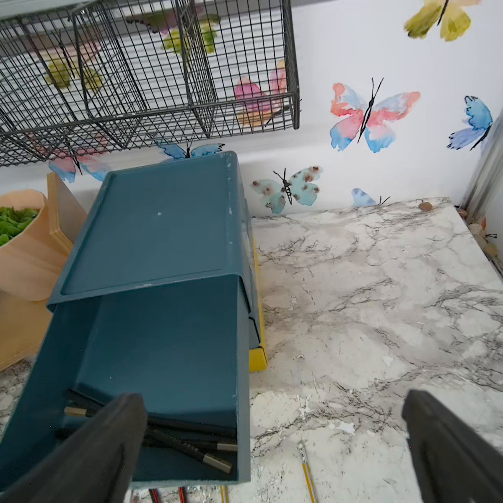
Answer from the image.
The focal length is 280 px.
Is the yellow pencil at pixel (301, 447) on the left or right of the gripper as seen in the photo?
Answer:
Right
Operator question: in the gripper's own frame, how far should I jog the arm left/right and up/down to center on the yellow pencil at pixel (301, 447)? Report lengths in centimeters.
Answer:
Right: 4.3 centimeters / down: 27.7 centimeters
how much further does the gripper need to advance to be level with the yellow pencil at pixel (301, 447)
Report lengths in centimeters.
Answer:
Roughly 15.1 centimeters
